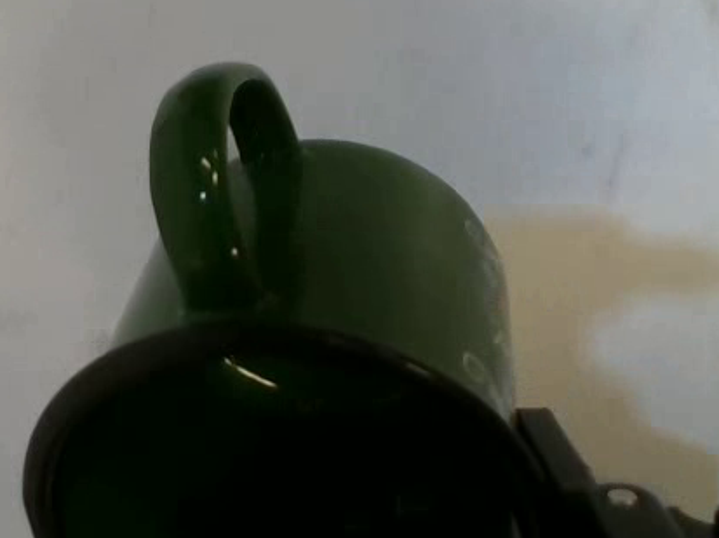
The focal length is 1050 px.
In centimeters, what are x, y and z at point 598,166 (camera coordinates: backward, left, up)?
(-26.8, -6.0, 2.6)

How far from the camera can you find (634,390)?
10.63 inches

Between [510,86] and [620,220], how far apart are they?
0.044 meters

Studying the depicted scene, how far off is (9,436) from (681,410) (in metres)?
0.183

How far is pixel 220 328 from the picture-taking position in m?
0.134

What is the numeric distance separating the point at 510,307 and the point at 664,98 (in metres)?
0.063

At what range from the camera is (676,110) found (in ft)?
0.868

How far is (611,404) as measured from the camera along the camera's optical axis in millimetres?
271

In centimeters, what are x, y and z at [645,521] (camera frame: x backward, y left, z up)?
(-13.2, -3.5, -3.1)

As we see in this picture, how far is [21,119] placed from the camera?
29.0 centimetres

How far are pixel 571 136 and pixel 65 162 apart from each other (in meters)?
0.136

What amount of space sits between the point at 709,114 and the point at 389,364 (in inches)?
6.25

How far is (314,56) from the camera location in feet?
0.908

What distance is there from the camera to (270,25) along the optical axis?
0.278 m

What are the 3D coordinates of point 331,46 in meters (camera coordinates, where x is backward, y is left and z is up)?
(-0.276, 0.007, 0.058)

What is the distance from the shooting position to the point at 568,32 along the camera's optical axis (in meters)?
0.267

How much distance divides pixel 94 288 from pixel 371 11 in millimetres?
106

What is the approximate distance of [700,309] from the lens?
0.874 feet
